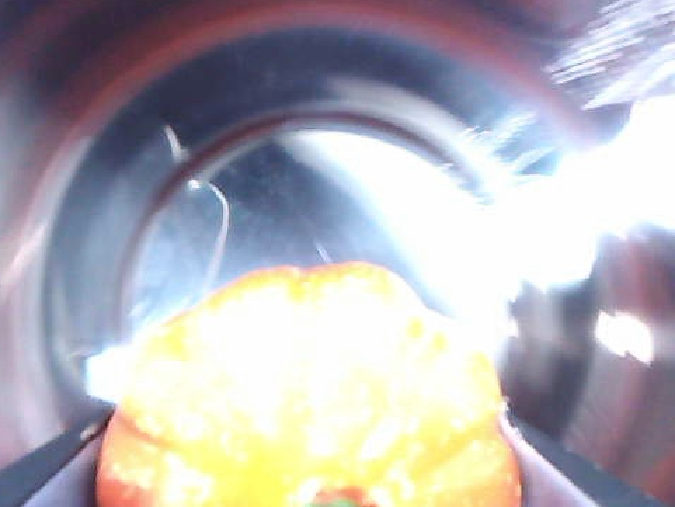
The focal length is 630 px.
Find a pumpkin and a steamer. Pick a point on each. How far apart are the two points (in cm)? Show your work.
Pumpkin: at (308, 445), depth ~ 10.1 cm
Steamer: at (267, 205), depth ~ 21.2 cm
Difference across the image ~ 5.7 cm
Depth difference = 21.2 - 10.1 = 11.1 cm
Distance = sqrt(difference across the image**2 + depth difference**2) = sqrt(5.7**2 + 11.1**2) = 12.5 cm
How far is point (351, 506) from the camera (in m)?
0.10
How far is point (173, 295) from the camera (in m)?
0.20
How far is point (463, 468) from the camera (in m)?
0.11
